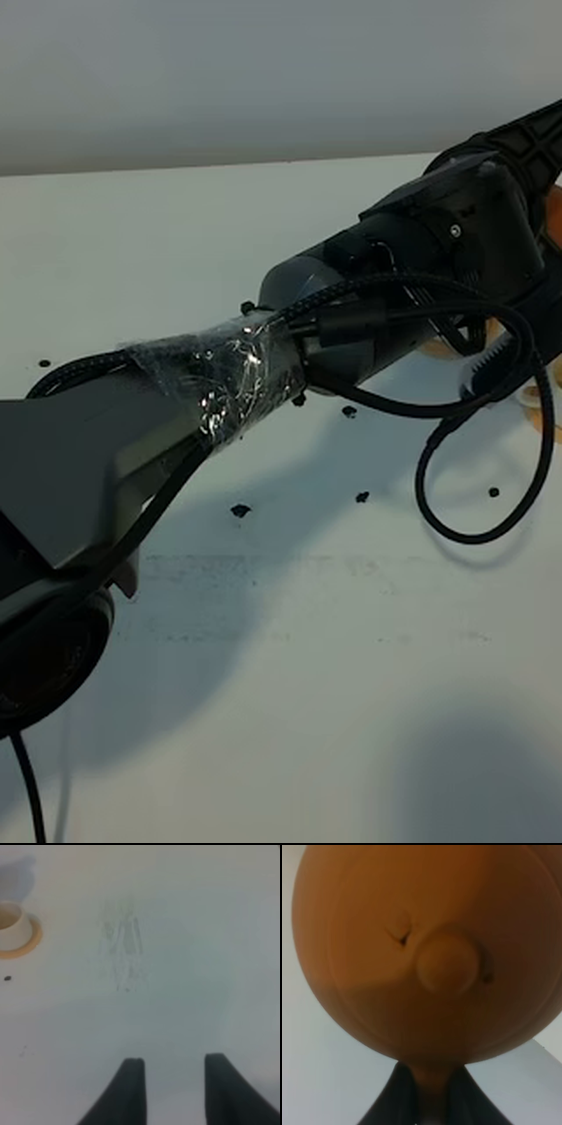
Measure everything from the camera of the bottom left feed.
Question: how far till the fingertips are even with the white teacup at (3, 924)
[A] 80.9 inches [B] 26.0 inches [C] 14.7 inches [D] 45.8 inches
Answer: C

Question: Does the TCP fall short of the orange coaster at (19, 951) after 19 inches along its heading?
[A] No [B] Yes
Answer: A

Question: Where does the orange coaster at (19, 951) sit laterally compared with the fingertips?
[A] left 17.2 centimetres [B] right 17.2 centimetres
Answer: A

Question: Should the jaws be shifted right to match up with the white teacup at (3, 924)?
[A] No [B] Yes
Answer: A

